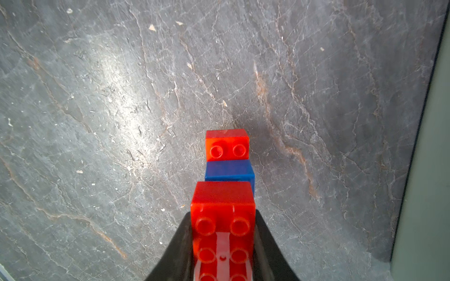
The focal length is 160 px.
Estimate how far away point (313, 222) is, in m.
0.22
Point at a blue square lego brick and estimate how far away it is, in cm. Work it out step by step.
Pixel: (233, 170)
Opposite edges: (205, 175), (254, 177)
Span in the image = √((254 - 205)² + (177 - 175)²) = 49 px
Real span ≈ 3.2 cm
Distance from the camera = focal length × real span / span in the image = 160 × 3.2 / 49 = 10.4 cm
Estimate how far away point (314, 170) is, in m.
0.19
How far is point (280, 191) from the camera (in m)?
0.20
